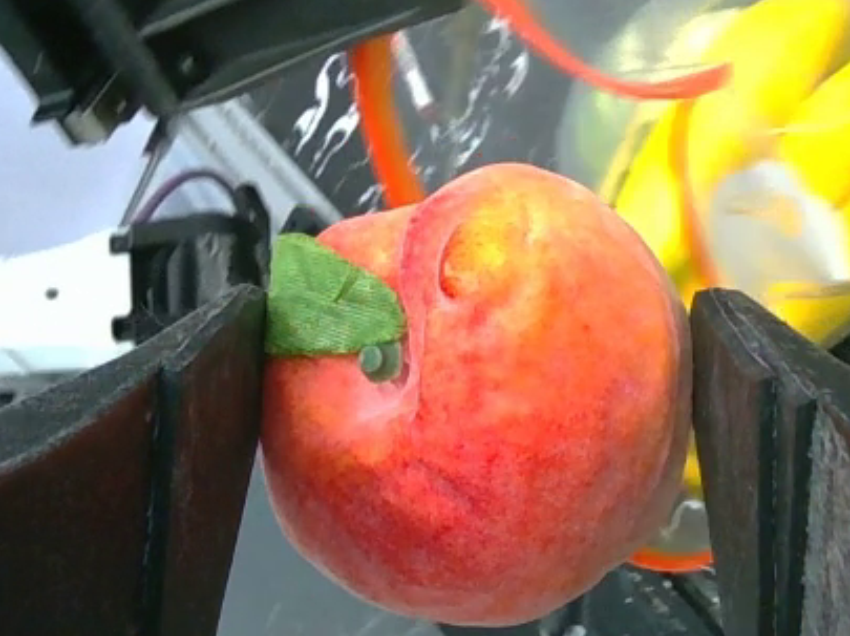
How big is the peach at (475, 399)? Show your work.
True size ≈ 6.3 cm
Opposite edges: (475, 173), (475, 624)
Apparent size = 624 − 173 = 451 px
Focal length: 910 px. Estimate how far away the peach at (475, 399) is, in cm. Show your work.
Depth = focal length × true size / apparent size = 910 × 6.3 / 451 = 12.7 cm
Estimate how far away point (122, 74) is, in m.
0.225
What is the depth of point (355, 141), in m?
0.612
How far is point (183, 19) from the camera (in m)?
0.222
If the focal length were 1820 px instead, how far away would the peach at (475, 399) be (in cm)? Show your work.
Depth = focal length × true size / apparent size = 1820 × 6.3 / 451 = 25.4 cm
